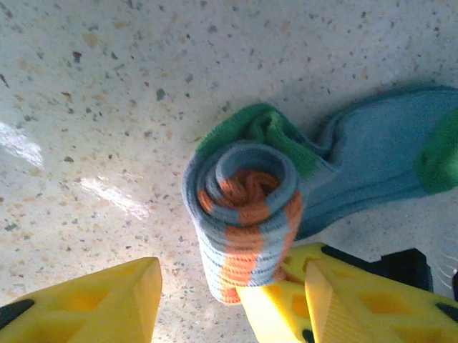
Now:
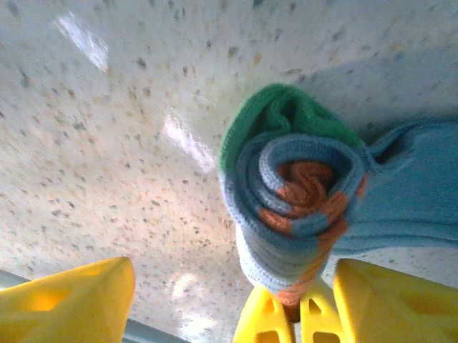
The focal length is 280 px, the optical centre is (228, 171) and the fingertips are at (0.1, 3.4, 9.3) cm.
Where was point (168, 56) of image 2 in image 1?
[93, 149]
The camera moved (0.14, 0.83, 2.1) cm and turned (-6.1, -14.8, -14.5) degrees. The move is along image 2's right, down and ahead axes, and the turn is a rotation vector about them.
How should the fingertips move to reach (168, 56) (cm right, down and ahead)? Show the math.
Match in image 1: (93, 149)
Lens distortion: small
With the camera's turn undone = (93, 149) rotated by (6.1, 14.8, 14.5) degrees = (184, 99)
Parallax in y = 99 - 56 = 43 px
Pixels from centre = 99 - 171 = -72 px
Depth = (focal length * move down - pixels from centre * move ahead) / parallax = (280 * 0.83 - (-72) * 2.1) / 43 = (232.4 - (-151.2)) / 43 = 383.6 / 43 = 8.9 cm
Right of the camera = (x - centre x) * depth / focal length = (168 - 228) * 8.9 / 280 = -1.9 cm
Down from the camera = (y - centre y) * depth / focal length = (56 - 171) * 8.9 / 280 = -3.7 cm
From the fingertips = (right, down, depth) - fingertips = (-1.9, -3.7, 8.9) - (0.1, 3.4, 9.3) = (-2.0, -7.1, -0.4) cm
Between the fingers? no
